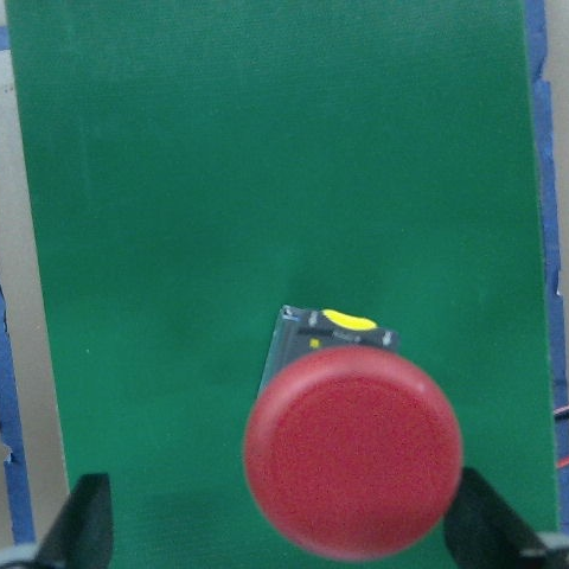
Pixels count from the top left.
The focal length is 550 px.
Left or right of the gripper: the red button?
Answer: Right.
